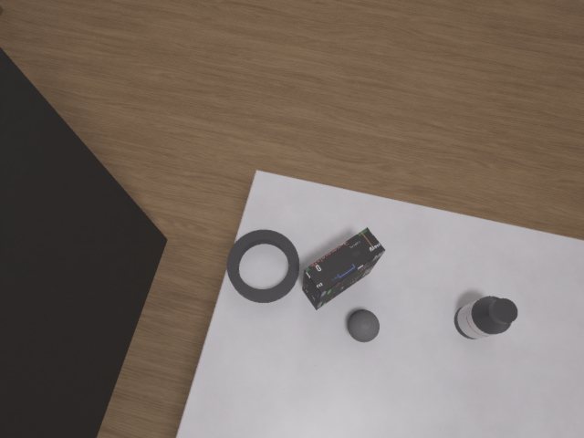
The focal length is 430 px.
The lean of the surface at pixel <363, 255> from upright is 90 degrees.
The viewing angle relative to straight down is 21 degrees.
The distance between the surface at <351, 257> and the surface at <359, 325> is 11 cm.
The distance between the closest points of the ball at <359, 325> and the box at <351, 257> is 3 cm.
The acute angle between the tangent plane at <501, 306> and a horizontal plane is 0 degrees.
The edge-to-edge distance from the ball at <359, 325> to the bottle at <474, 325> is 11 cm.
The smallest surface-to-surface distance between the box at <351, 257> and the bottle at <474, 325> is 14 cm.
